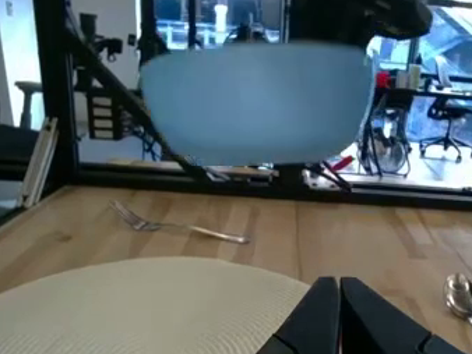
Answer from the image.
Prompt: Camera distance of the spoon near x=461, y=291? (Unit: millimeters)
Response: 469 millimeters.

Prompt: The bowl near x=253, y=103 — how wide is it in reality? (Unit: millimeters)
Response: My estimate is 71 millimeters.

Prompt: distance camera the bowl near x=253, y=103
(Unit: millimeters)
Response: Around 271 millimeters.

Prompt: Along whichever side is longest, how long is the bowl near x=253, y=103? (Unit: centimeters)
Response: Looks like 14.7 centimeters.

